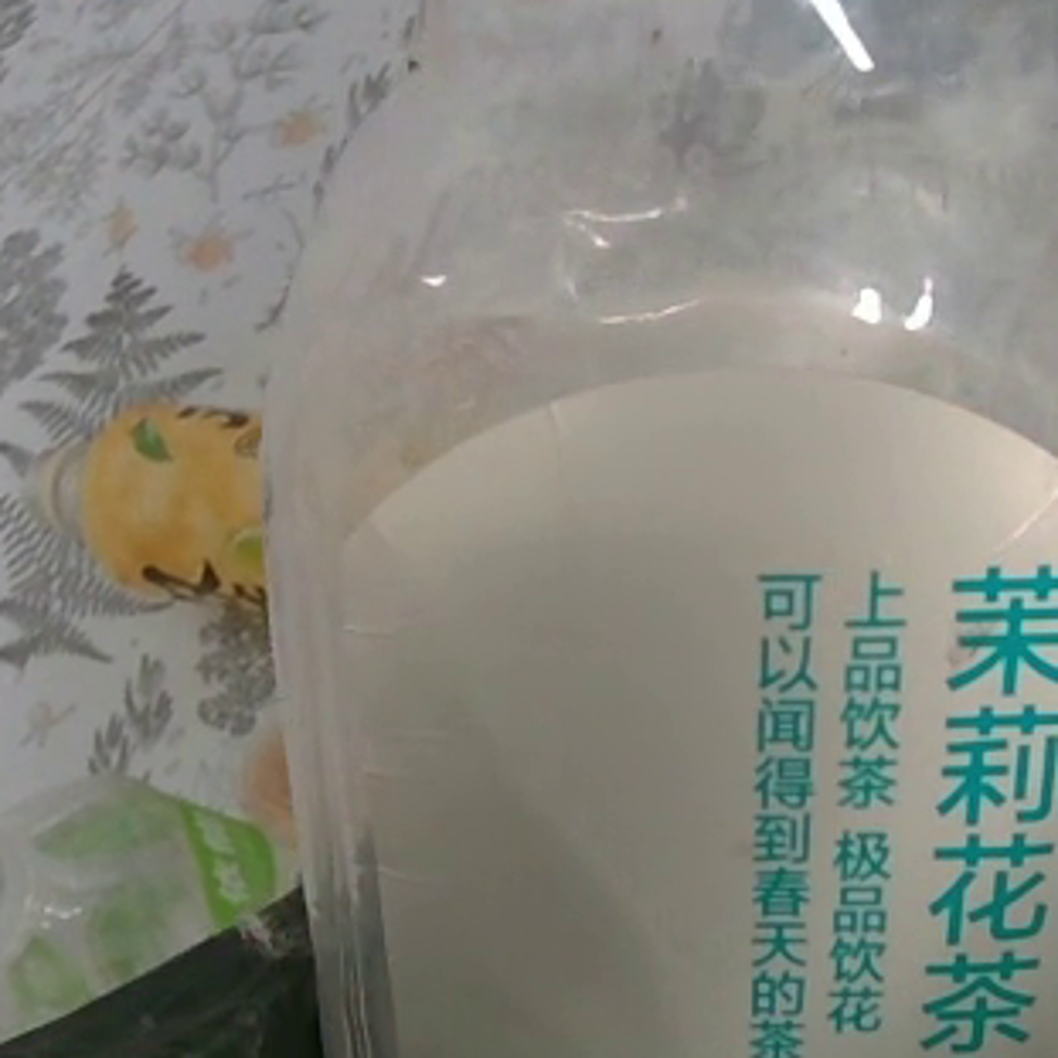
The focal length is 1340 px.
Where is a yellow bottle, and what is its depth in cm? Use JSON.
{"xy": [161, 505], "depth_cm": 39.2}
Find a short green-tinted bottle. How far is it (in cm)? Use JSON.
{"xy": [45, 896], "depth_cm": 27.2}
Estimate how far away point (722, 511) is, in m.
0.066
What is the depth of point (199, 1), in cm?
53.8
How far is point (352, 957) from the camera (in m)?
0.082
